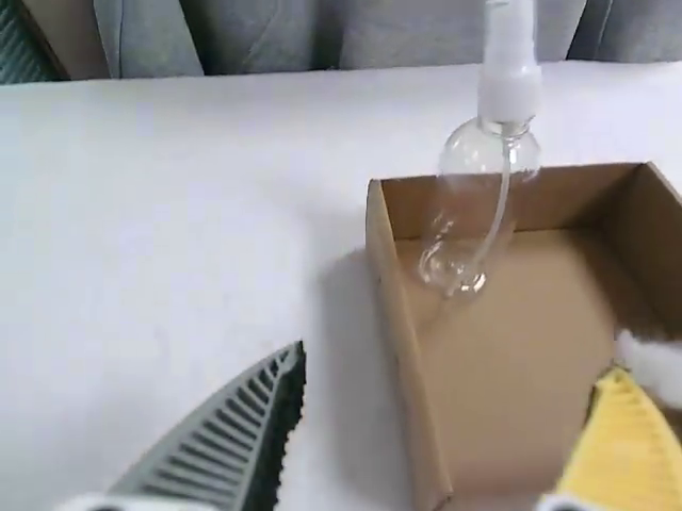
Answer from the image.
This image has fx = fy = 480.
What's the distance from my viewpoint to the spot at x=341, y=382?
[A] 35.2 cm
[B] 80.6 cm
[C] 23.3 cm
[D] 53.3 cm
C
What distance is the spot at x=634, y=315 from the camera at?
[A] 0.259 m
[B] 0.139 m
A
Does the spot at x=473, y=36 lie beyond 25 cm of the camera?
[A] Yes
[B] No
A
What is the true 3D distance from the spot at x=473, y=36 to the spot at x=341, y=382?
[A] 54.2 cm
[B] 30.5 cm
B
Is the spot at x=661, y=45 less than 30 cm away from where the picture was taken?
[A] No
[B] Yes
A
